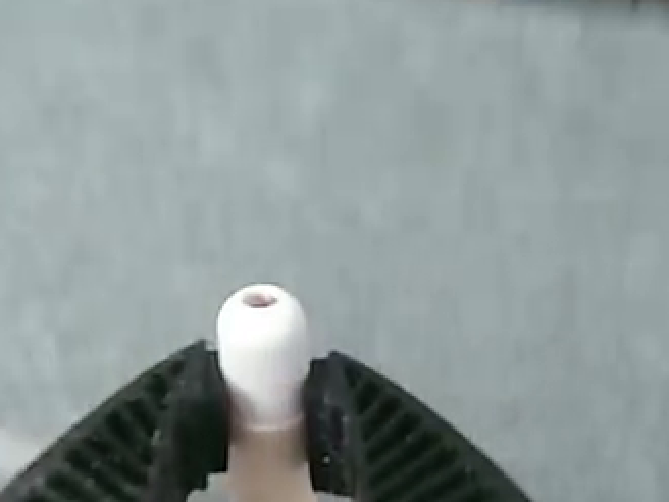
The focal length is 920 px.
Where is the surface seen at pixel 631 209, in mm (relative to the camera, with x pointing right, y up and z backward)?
(122, 17, -383)

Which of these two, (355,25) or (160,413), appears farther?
(355,25)

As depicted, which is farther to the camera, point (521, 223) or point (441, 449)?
point (521, 223)

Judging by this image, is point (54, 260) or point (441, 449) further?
point (54, 260)

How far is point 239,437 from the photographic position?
0.449ft

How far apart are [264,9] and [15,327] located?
0.19 meters

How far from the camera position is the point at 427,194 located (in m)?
0.39

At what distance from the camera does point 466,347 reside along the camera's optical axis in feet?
1.18

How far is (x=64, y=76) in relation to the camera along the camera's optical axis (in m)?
0.44

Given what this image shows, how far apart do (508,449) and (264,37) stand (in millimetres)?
225

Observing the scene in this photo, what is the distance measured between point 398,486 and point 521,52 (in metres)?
0.35

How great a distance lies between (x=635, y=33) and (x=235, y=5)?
18.9cm

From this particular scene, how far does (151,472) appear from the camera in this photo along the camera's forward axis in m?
0.11

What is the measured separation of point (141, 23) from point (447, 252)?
7.64 inches

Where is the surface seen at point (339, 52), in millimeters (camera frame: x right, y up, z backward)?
(2, 93, -434)

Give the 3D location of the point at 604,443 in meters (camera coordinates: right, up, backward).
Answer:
(0.099, -0.070, -0.339)

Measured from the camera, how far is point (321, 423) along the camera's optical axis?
0.427 ft

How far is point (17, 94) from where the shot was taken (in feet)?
1.44

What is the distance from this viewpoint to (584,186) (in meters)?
0.39

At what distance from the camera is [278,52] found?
43.7cm
